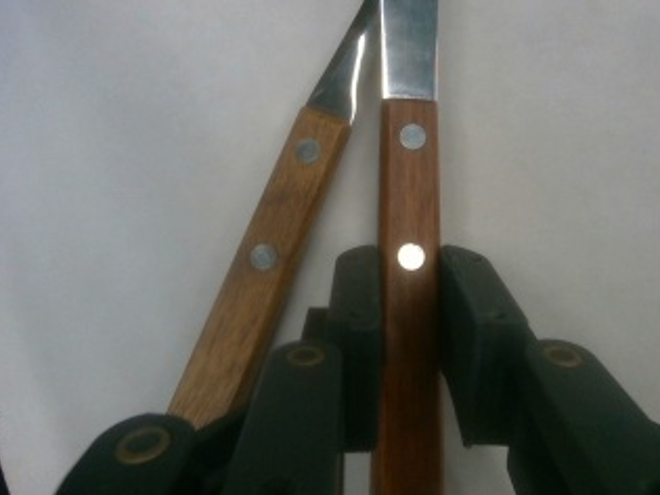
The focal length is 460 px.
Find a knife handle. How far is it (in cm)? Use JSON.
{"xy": [218, 376], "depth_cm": 8.6}
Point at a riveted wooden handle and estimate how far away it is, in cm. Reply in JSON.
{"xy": [407, 462], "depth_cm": 8.2}
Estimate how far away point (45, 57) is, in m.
0.129
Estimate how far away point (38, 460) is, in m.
0.114
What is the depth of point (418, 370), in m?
0.084
